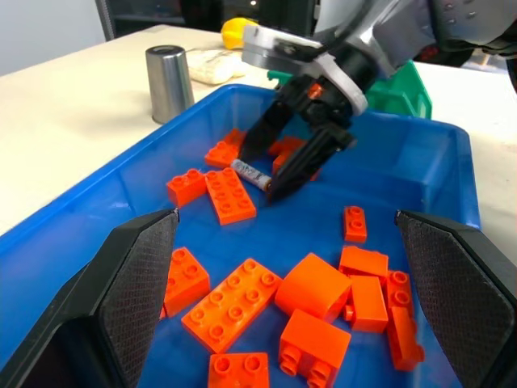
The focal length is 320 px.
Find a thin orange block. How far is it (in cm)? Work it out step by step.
Location: (313, 345)
Opposite edges: (280, 337), (340, 365)
Size in pixels = √((340 - 280)² + (365 - 337)²) = 66 px
True size ≈ 3.0 cm
Distance from the camera = focal length × true size / size in pixels = 320 × 3.0 / 66 = 14.5 cm
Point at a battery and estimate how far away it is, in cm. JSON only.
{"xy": [248, 173], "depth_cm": 28.9}
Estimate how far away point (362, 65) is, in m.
0.232
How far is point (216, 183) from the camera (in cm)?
27.8
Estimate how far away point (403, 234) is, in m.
0.099
